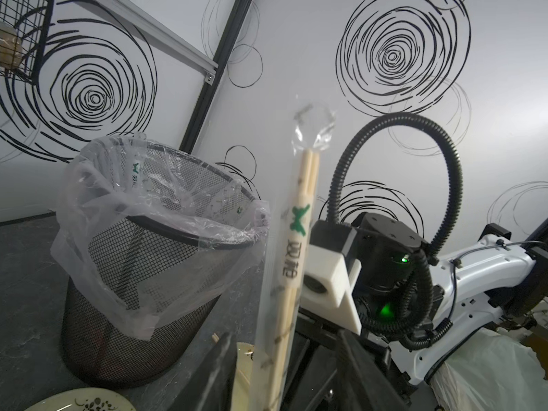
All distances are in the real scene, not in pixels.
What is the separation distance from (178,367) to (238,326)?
5.91 inches

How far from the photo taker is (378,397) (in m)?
0.06

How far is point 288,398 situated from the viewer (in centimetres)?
15.1

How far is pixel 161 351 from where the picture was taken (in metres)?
0.32

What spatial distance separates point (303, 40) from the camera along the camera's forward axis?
2.196 feet

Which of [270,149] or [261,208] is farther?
[270,149]

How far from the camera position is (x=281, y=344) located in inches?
3.04

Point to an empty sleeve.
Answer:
[134, 174]

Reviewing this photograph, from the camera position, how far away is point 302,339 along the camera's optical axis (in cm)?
17.2

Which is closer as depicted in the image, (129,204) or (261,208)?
(129,204)

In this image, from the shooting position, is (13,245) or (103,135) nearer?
(13,245)

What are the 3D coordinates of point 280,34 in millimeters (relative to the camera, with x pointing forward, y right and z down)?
(684, 20, -475)

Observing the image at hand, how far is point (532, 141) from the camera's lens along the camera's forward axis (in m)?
0.55

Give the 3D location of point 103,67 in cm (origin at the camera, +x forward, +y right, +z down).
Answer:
(49.0, -34.7, -26.3)

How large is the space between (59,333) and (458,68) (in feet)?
3.17

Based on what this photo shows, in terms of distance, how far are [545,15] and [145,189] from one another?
932mm

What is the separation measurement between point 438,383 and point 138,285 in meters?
0.84

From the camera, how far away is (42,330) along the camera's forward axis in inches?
13.54
